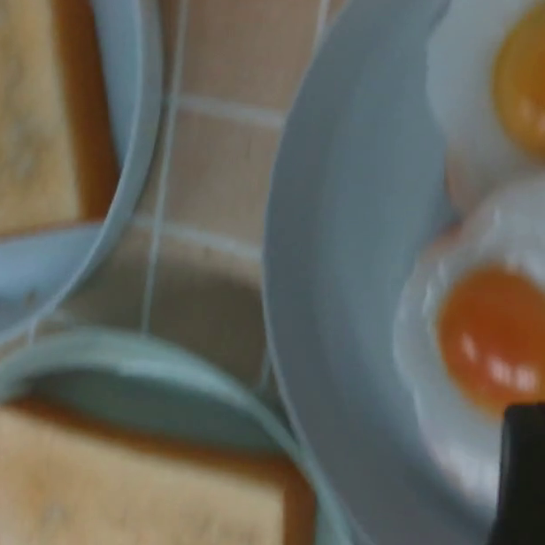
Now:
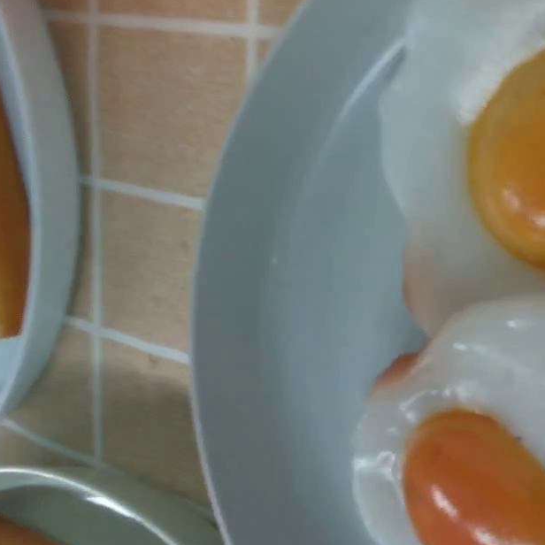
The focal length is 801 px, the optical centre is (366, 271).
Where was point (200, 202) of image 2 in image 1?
[274, 113]
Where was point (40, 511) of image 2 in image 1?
[82, 388]
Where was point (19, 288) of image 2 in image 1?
[96, 184]
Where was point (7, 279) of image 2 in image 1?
[88, 174]
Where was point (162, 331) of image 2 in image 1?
[220, 224]
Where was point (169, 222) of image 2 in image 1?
[238, 133]
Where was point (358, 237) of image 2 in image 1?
[406, 139]
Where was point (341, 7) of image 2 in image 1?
out of view
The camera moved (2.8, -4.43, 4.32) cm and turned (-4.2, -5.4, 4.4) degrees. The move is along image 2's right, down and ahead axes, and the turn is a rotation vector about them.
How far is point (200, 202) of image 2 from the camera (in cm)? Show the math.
Match in image 1: (274, 113)
Lens distortion: small
Corrected for the turn = (274, 113) rotated by (4.2, 5.4, -4.4) degrees = (335, 57)
Disparity in y = 57 − 202 = -145 px
Pixels from centre = 57 − 271 = -214 px
Depth = (focal length × move down − pixels from centre × move ahead) ÷ disparity = (801 × (-4.43) − (-214) × 4.32) ÷ (-145) = (-3548.43 − (-924.48)) ÷ (-145) = -2623.95 ÷ (-145) = 18.1 cm
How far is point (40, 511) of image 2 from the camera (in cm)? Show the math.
Match in image 1: (82, 388)
Lens distortion: small
Corrected for the turn = (82, 388) rotated by (4.2, 5.4, -4.4) degrees = (174, 344)
Disparity in y = 344 − 511 = -167 px
Pixels from centre = 344 − 271 = 73 px
Depth = (focal length × move down − pixels from centre × move ahead) ÷ disparity = (801 × (-4.43) − 73 × 4.32) ÷ (-167) = (-3548.43 − 315.36) ÷ (-167) = -3863.79 ÷ (-167) = 23.1 cm
